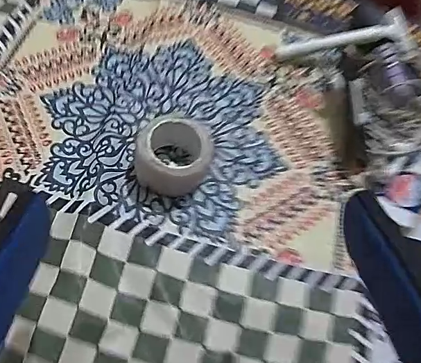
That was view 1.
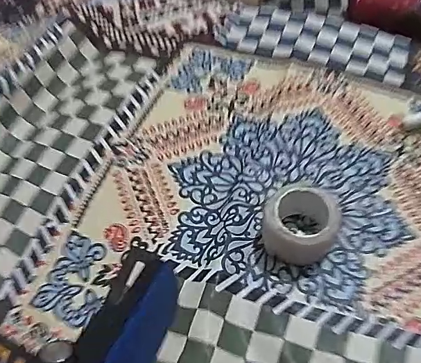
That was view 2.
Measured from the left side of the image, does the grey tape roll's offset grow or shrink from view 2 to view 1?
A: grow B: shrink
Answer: B
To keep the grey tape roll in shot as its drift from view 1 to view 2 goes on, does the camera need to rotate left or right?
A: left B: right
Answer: B
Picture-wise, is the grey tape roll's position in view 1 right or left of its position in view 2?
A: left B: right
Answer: A
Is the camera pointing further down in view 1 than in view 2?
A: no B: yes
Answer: B
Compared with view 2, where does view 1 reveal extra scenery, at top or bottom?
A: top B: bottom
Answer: B
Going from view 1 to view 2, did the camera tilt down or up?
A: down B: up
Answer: B
